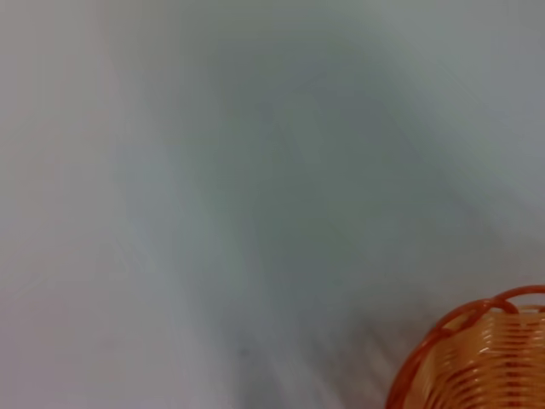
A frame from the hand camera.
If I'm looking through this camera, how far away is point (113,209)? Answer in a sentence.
Point (113,209) sits about 210 mm away.
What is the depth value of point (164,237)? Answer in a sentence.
I'd say 211 mm.
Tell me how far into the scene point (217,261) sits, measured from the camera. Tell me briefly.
212 mm.
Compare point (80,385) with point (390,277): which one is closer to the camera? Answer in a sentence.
It looks like point (80,385) is nearer.
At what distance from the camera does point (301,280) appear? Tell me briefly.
Roughly 217 mm.
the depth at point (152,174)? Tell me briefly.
Estimated at 219 mm.
